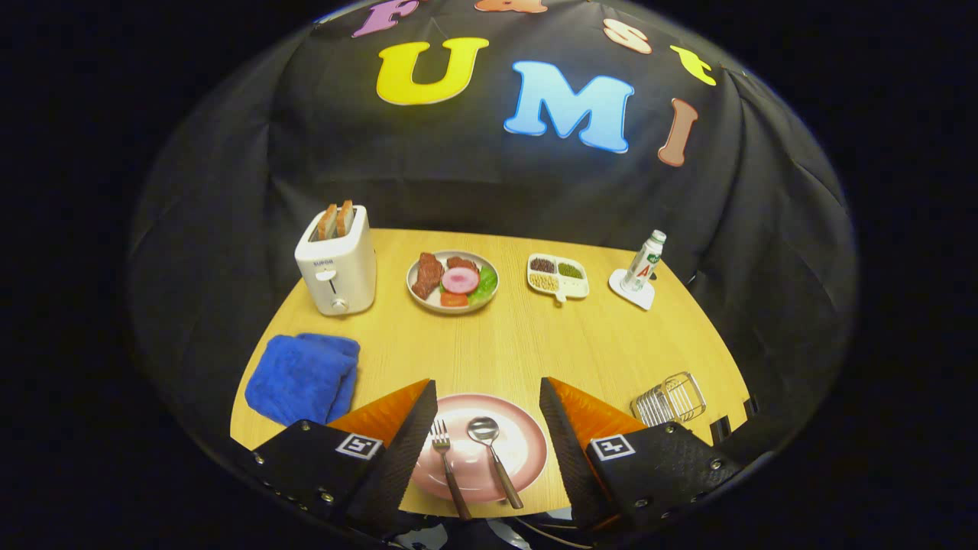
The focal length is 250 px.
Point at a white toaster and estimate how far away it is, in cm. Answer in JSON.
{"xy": [337, 265], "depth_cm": 35.1}
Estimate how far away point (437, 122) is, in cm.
50.7
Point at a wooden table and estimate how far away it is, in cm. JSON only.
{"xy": [519, 344], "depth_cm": 46.6}
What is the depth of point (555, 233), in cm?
79.9
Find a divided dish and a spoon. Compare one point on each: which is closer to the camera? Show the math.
Divided dish: at (558, 276), depth ≈ 65.2 cm
Spoon: at (493, 455), depth ≈ 26.8 cm
Depths: 26.8 < 65.2
Closer to the camera: spoon
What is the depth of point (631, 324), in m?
0.547
